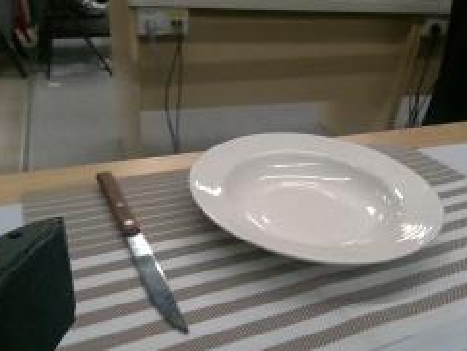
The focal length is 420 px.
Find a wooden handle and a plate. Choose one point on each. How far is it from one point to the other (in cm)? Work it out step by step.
Wooden handle: at (126, 223), depth ≈ 34.0 cm
Plate: at (301, 192), depth ≈ 40.4 cm
Difference in the image plane ≈ 15.5 cm
Depth difference = 40.4 - 34.0 = 6.4 cm
Straight-line distance = √(difference in the image plane² + depth difference²) = √(15.5² + 6.4²) = 16.8 cm
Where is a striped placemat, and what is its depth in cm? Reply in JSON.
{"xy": [287, 317], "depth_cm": 28.2}
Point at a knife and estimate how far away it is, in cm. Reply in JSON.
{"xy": [152, 278], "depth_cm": 29.8}
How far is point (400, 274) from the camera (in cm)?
32.5
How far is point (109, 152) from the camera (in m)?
1.903
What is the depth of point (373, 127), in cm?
202.7
